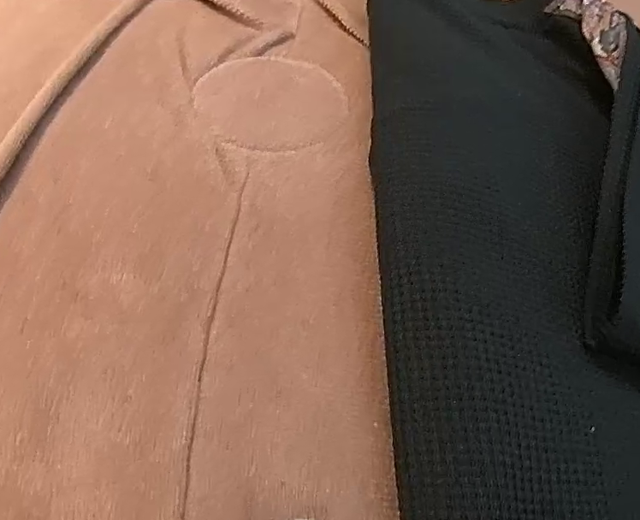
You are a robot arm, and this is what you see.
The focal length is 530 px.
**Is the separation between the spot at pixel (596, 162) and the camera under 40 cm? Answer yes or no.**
Yes

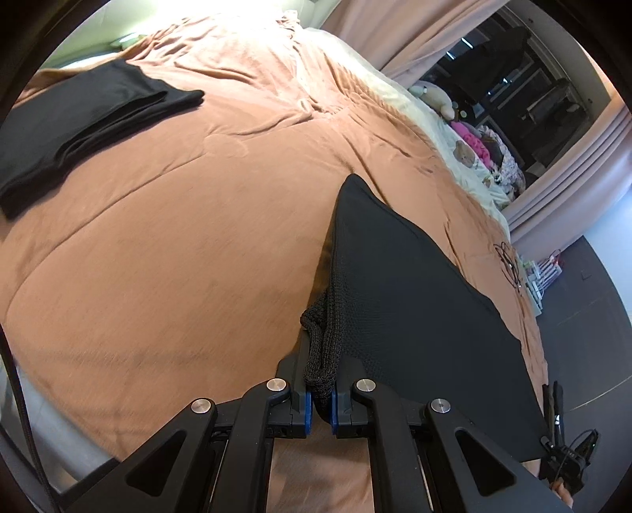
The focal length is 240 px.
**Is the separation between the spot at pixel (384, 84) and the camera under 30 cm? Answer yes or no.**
No

